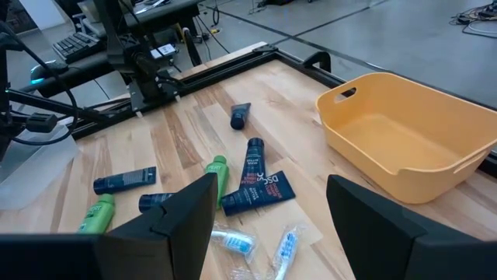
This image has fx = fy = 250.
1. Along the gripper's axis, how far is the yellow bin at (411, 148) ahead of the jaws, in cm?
25.9 cm
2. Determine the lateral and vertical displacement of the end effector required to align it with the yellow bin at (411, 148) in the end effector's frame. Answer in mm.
Right by 236 mm and down by 89 mm
